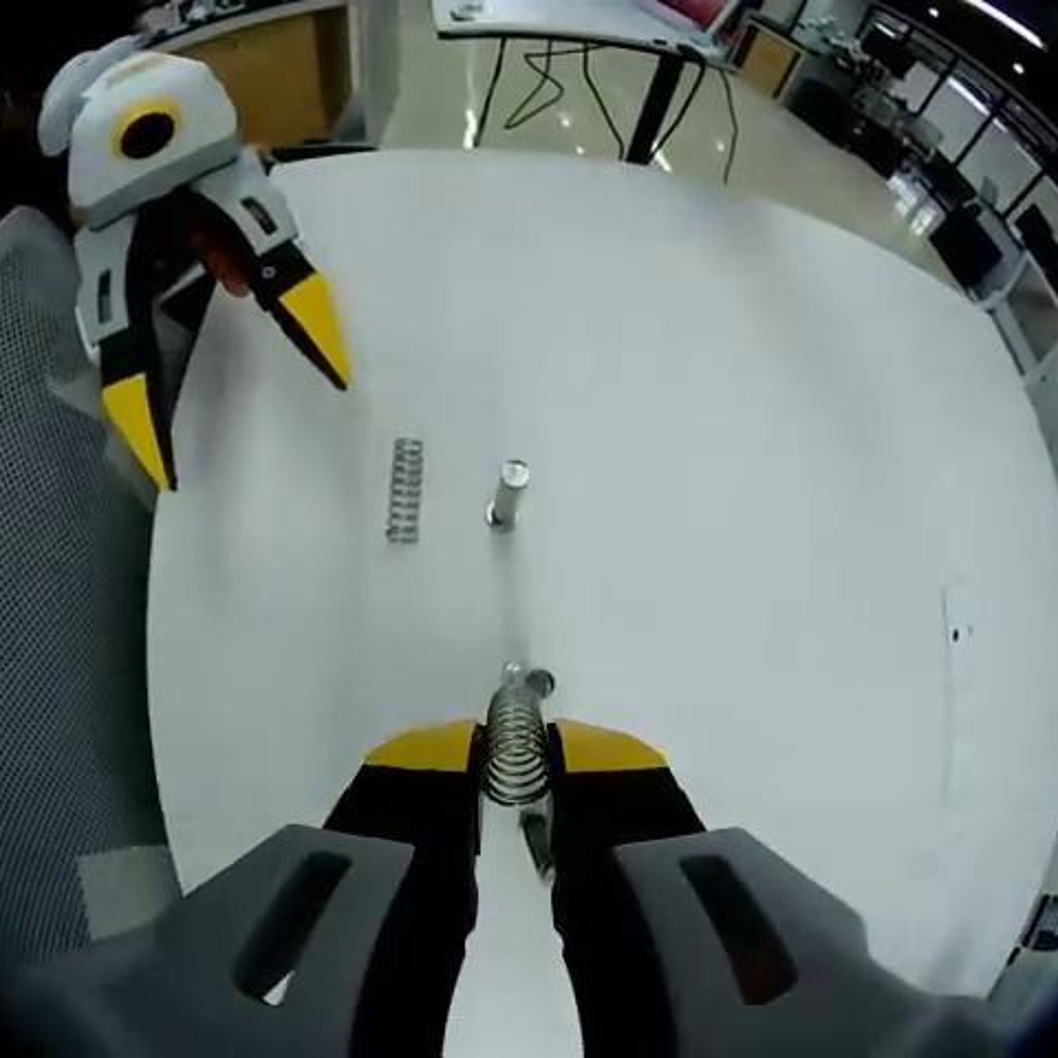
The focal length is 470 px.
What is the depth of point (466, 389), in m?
0.26
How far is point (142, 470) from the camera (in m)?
0.23
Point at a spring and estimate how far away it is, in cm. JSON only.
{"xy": [404, 486], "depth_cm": 23.5}
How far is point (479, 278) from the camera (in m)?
0.29
